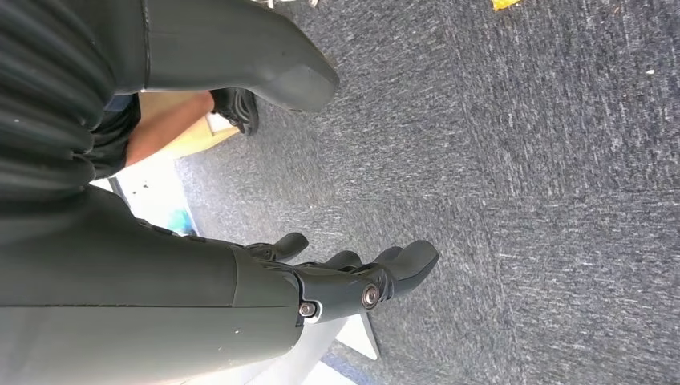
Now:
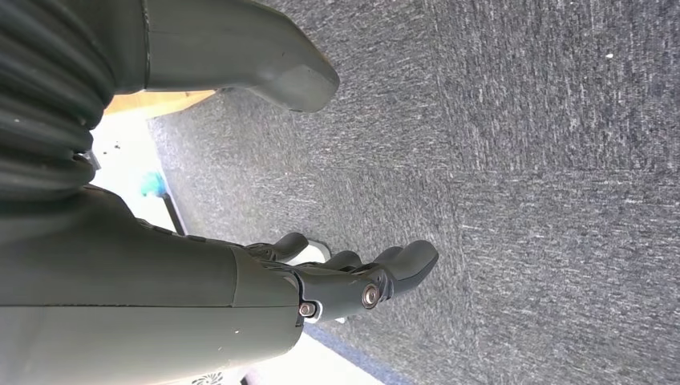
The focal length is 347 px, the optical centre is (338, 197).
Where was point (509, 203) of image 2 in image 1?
[550, 229]
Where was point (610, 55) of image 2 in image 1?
[651, 71]
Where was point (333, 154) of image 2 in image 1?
[358, 186]
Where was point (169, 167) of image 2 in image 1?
[195, 204]
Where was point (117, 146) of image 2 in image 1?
[145, 185]
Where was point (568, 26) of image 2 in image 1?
[600, 45]
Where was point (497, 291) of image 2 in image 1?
[543, 324]
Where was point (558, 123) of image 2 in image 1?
[598, 144]
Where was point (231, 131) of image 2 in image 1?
[255, 167]
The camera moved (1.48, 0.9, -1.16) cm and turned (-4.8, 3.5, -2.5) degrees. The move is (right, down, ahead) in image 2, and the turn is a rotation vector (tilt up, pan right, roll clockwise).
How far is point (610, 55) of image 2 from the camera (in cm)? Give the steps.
In image 1: (651, 71)
Lens distortion: small
Corrected for the turn = (651, 71) rotated by (4.8, -3.5, 2.5) degrees = (629, 58)
Shift in x = 629 − 610 = 19 px
Pixels from centre = 629 − 338 = 291 px
Depth = (focal length × move right − pixels from centre × move ahead) ÷ shift = (347 × 1.48 − 291 × (-1.16)) ÷ 19 = (513.56 − (-337.56)) ÷ 19 = 851.12 ÷ 19 = 44.8 cm
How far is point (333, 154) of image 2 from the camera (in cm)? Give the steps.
In image 1: (358, 186)
Lens distortion: small
Corrected for the turn = (358, 186) rotated by (4.8, -3.5, 2.5) degrees = (338, 157)
Shift in x = 338 − 333 = 5 px, too small to triangulate
Depth by eye ≈ 98.0 cm
